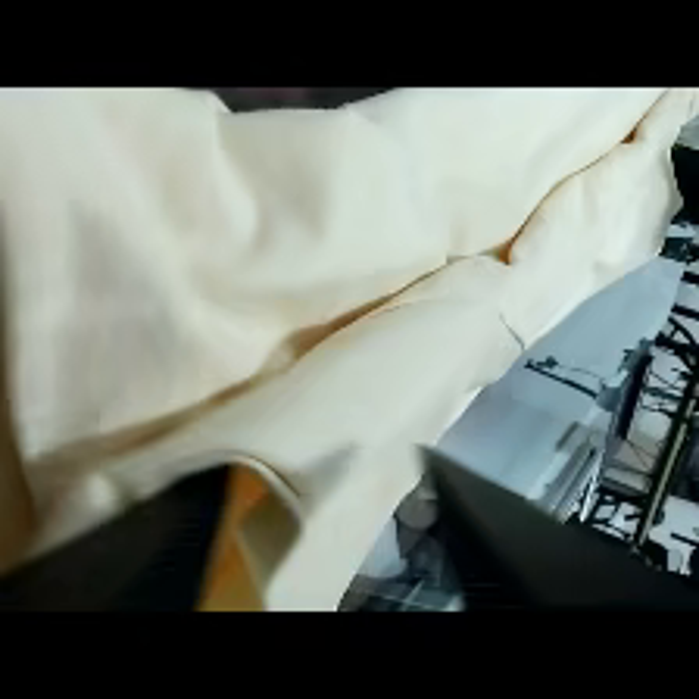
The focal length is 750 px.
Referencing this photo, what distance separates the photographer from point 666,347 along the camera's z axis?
8.933 ft

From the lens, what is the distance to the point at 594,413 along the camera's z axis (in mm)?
870

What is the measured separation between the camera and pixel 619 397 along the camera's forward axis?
1052 mm

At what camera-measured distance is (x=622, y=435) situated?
3.889 ft

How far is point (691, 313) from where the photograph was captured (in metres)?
2.833

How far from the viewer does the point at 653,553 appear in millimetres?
3091

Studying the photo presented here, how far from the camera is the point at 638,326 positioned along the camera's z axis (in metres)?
0.977
